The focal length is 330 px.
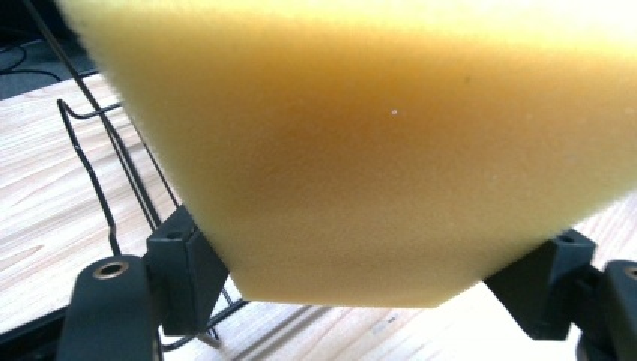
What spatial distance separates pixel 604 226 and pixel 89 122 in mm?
433

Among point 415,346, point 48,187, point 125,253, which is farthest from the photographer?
point 48,187

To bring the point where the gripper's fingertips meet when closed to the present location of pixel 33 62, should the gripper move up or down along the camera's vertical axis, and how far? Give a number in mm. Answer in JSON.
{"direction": "up", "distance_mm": 479}

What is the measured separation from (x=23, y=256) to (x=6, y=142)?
119 mm

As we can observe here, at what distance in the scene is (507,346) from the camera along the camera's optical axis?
0.640 ft

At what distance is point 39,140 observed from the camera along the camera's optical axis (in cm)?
27.3

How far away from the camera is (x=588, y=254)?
0.215ft

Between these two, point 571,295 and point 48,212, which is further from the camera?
point 48,212

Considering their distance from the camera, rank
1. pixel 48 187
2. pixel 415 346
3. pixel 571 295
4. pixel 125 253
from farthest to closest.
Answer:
pixel 48 187
pixel 125 253
pixel 415 346
pixel 571 295

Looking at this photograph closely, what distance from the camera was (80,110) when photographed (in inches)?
11.69

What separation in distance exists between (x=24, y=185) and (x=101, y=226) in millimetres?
77

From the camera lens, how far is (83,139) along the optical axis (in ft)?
0.905

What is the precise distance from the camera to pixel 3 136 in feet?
0.900

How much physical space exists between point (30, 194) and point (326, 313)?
9.27 inches

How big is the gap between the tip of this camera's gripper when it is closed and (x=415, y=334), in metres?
0.129

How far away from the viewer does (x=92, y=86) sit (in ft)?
1.045

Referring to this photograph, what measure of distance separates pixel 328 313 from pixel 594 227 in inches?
8.36

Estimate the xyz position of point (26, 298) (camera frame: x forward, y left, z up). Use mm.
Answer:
(200, 181, -73)

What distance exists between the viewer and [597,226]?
246mm

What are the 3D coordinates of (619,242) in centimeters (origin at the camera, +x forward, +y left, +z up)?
(23.9, -22.2, -4.6)

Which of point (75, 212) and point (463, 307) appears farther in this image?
point (75, 212)

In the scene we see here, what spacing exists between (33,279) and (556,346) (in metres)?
0.329

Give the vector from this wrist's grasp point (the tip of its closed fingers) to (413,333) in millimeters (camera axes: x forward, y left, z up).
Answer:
(84, -48, -85)

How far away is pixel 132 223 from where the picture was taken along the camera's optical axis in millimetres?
232

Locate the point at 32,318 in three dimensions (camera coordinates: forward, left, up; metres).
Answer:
(0.194, 0.171, -0.082)

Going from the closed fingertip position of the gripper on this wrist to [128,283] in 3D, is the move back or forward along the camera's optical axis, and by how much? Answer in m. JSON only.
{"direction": "back", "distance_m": 0.054}

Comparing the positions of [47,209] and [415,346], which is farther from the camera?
[47,209]
